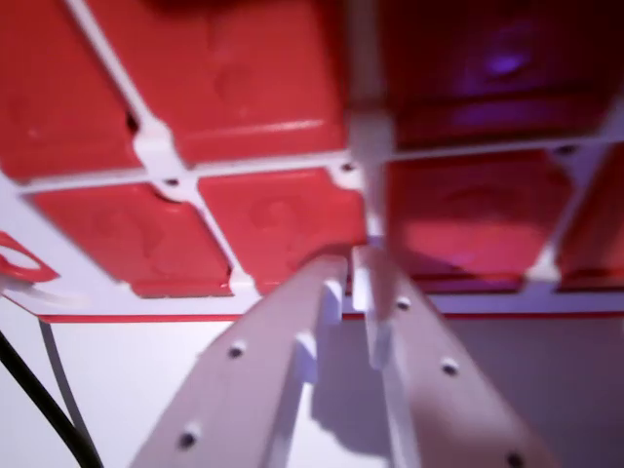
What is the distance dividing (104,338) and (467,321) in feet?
0.361

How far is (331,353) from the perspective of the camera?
0.097m

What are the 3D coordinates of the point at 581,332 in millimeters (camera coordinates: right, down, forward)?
(69, 29, 86)

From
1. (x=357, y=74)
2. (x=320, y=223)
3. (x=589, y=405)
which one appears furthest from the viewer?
(x=589, y=405)

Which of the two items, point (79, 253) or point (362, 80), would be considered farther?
point (79, 253)

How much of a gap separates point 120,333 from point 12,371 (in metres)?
0.033

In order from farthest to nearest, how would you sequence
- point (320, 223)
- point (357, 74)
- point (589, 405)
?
point (589, 405) → point (320, 223) → point (357, 74)

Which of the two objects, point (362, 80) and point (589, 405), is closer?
point (362, 80)

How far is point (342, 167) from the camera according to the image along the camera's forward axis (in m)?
0.052

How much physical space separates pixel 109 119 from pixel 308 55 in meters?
0.030

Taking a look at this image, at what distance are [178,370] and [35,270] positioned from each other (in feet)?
0.159

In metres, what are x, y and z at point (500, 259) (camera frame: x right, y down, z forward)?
(0.037, 0.008, 0.067)

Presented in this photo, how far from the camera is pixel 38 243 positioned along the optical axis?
7.2 centimetres

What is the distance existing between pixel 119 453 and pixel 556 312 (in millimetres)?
135

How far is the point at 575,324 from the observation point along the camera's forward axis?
8.7 centimetres

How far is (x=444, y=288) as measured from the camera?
0.074 m

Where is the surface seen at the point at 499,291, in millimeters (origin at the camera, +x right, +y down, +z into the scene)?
(40, 15, 73)

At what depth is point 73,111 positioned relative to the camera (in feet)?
0.157

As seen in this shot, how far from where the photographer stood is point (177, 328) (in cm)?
10.4

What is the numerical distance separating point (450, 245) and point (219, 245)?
0.046 m

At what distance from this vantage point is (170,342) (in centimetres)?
10.5

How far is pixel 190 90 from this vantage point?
0.044 metres
